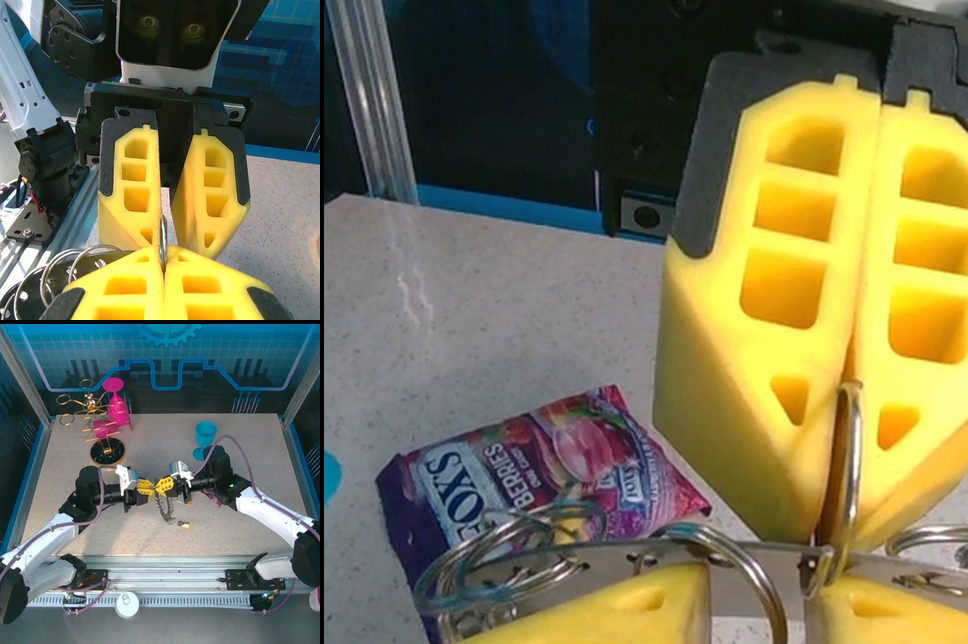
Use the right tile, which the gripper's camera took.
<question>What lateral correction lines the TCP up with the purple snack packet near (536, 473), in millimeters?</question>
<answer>left: 130 millimeters</answer>
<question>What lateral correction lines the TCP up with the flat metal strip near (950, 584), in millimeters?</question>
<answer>right: 23 millimeters</answer>
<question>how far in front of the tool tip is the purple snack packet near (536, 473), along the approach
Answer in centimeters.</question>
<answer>approximately 26.7 centimeters</answer>
